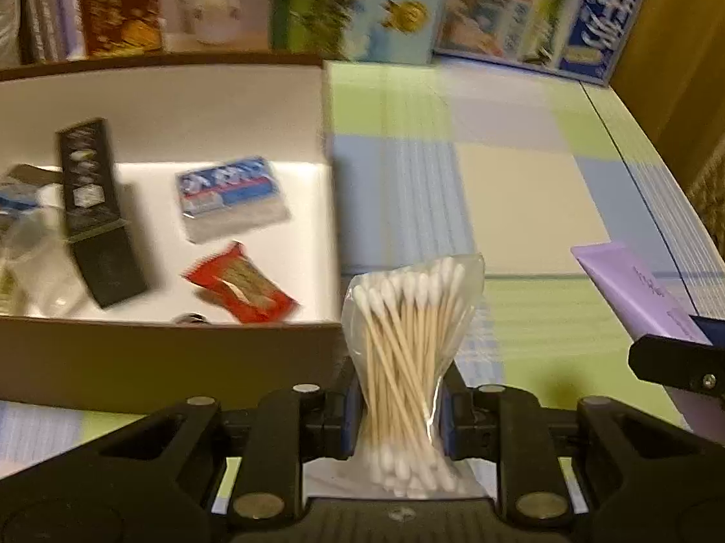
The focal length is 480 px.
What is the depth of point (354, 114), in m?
0.51
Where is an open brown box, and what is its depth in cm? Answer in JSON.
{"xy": [109, 358], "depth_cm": 20.4}
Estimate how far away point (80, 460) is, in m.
0.06
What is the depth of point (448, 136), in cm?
50.9
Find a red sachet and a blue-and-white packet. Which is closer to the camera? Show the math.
Red sachet: at (239, 287), depth ≈ 31.4 cm
Blue-and-white packet: at (232, 196), depth ≈ 35.9 cm
Compare the depths: 31.4 < 35.9
Closer: red sachet
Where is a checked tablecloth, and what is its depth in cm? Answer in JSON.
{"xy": [517, 177], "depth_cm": 48.5}
